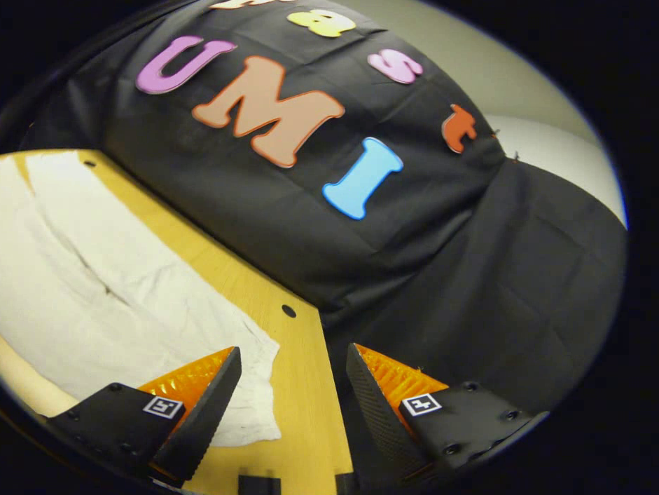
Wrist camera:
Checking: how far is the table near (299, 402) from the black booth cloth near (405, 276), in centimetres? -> about 69.6 centimetres
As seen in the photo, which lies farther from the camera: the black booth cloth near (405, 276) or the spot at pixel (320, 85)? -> the black booth cloth near (405, 276)
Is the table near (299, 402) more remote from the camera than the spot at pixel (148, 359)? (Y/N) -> Y
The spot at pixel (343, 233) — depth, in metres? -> about 0.719 metres
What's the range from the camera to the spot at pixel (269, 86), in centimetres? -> about 46.5 centimetres
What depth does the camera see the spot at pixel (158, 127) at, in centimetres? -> about 42.8 centimetres
